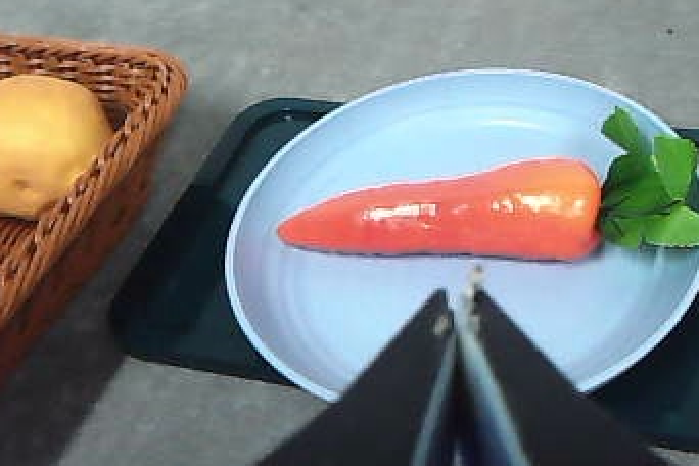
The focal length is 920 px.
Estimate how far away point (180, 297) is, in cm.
40.0
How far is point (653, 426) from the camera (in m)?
0.325
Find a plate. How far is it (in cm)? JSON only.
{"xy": [344, 315], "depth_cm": 37.5}
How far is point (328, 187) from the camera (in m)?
0.421
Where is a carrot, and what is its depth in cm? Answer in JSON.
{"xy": [442, 215], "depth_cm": 37.4}
